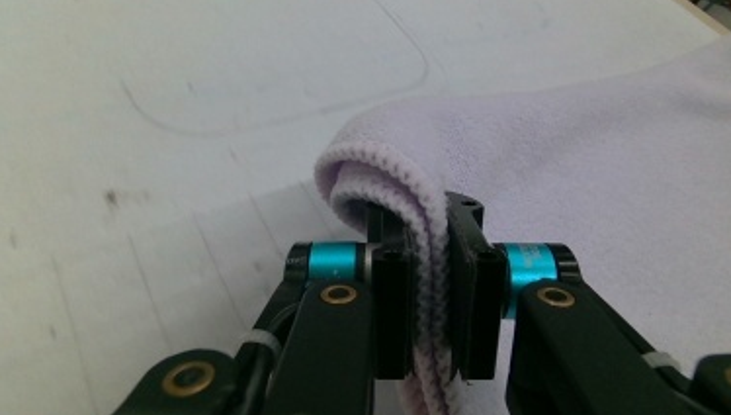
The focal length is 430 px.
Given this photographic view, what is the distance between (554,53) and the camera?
270 millimetres

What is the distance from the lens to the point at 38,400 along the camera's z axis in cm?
10.4

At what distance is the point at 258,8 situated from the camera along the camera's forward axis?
0.218 m

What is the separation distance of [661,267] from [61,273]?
0.745 ft

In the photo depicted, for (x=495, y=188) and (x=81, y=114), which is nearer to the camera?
(x=81, y=114)

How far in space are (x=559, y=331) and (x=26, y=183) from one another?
155mm

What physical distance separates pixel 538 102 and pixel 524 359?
0.161 m

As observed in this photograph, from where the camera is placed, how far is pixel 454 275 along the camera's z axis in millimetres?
88

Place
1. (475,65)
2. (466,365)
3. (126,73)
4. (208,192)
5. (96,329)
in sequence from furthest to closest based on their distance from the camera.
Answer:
(475,65), (126,73), (208,192), (96,329), (466,365)

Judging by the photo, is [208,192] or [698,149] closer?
[208,192]

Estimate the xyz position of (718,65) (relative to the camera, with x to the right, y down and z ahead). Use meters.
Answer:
(0.238, -0.096, 0.276)

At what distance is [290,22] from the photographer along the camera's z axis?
0.217m

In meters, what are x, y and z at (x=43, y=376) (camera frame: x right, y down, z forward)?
(-0.080, 0.042, 0.107)

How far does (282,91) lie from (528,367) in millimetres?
155

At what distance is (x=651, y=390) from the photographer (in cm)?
5.1

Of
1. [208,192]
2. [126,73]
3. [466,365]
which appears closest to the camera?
[466,365]

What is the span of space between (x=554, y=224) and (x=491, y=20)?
0.159m

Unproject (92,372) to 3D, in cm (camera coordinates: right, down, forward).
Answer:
(-7.0, 4.2, 11.0)

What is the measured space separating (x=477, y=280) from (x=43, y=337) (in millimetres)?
112

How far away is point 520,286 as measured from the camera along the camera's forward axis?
3.15 inches

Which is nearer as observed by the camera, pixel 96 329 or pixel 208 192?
pixel 96 329

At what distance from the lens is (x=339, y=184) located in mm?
110

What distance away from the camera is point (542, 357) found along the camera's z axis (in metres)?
0.063
